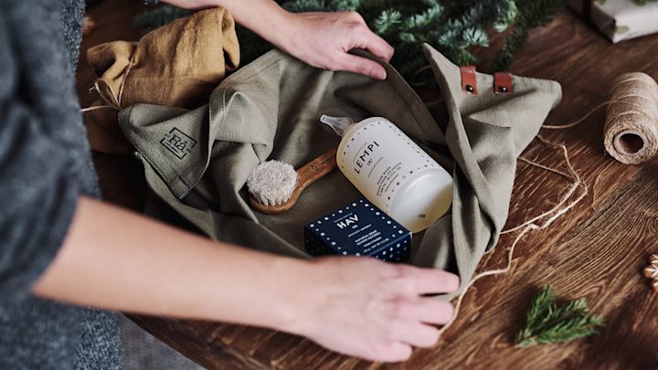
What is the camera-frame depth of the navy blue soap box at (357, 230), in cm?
78.3
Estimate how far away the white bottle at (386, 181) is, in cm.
83.3
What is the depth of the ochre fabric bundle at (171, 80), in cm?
96.4
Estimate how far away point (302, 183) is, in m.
0.86
